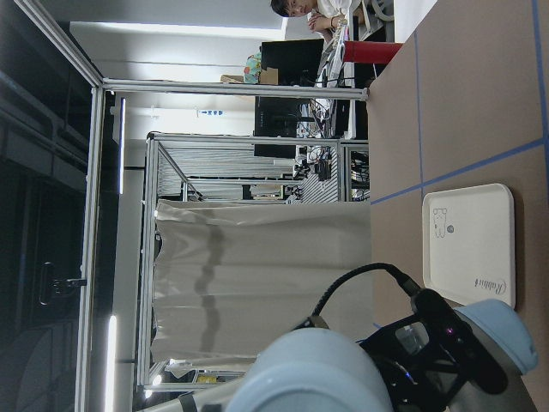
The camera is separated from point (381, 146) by 124.6 cm.
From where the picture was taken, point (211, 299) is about 182.7 cm away.
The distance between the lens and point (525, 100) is 60.4 cm.
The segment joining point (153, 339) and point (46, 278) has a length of 78.5 cm.
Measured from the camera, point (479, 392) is 35.2 cm away.
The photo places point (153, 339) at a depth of 183.4 cm.
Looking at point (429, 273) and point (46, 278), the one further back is point (46, 278).
